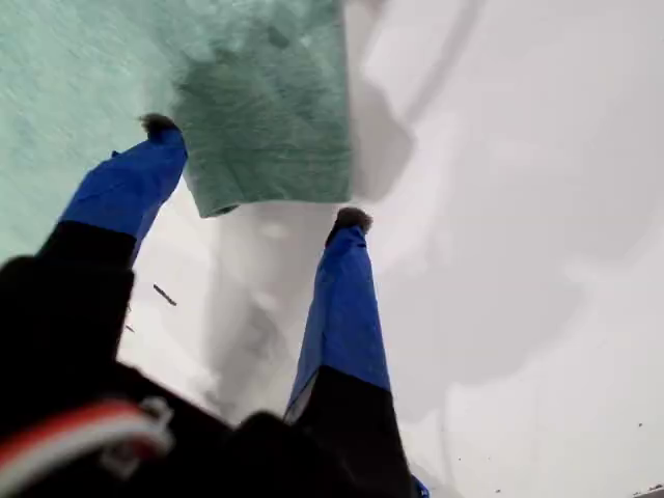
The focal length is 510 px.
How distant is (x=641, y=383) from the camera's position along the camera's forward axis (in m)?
0.25

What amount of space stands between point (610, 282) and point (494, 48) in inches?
4.54

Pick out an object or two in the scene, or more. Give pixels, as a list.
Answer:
- sleeve cloth (264, 114)

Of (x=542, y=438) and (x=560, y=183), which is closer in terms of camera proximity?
(x=560, y=183)

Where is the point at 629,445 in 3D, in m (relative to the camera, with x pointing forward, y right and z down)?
(0.269, 0.157, 0.103)

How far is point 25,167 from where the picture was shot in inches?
10.66

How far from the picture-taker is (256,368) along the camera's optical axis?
31.4 centimetres

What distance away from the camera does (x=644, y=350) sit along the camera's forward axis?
23.9cm

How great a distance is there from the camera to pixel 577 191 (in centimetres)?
20.7

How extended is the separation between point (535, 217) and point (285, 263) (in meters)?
0.12

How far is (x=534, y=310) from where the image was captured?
0.791 feet

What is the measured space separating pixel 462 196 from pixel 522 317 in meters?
0.07

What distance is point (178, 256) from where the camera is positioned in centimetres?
28.4

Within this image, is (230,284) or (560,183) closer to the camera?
(560,183)

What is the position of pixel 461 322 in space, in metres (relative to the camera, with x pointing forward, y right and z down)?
(0.257, 0.066, 0.037)

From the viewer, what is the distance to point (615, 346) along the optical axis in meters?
0.24

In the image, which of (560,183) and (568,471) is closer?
(560,183)

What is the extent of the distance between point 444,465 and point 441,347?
0.297ft
